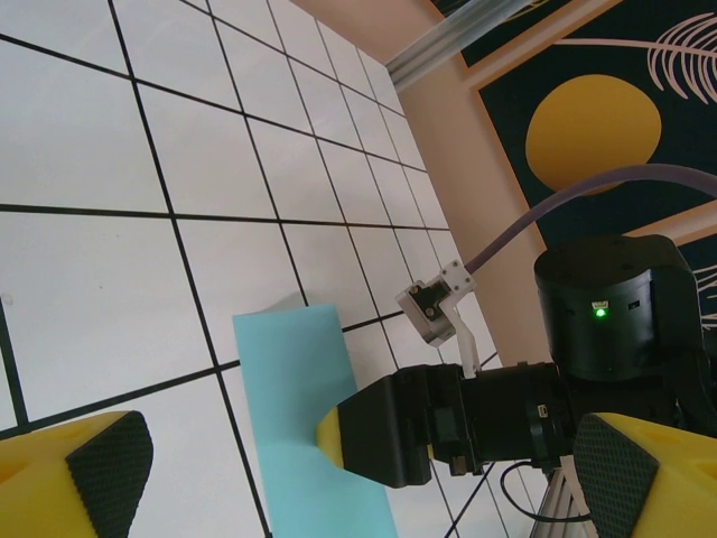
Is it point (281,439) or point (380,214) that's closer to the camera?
point (281,439)
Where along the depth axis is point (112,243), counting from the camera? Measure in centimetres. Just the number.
23.9
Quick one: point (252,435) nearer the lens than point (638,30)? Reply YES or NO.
YES
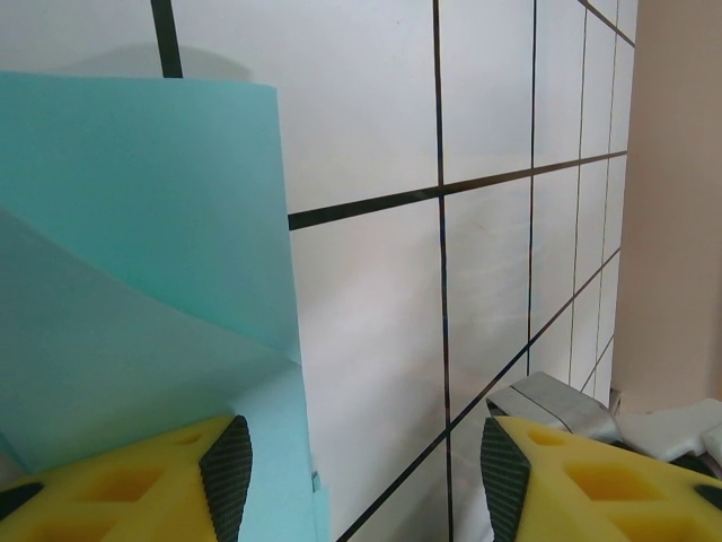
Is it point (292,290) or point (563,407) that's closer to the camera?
point (292,290)
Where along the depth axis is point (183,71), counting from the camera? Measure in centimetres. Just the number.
8.4
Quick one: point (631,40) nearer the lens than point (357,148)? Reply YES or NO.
NO
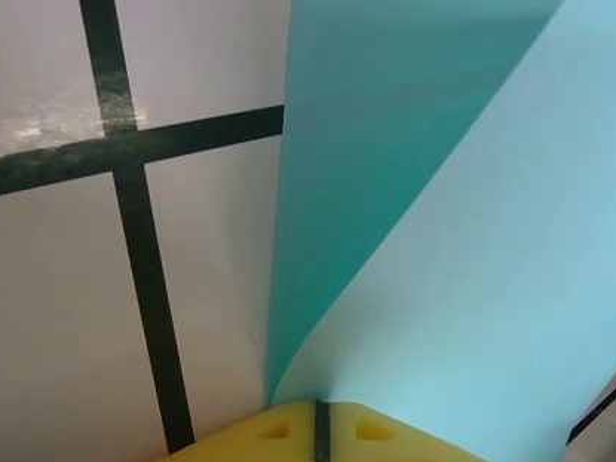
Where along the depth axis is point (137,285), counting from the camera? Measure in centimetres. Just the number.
7.2
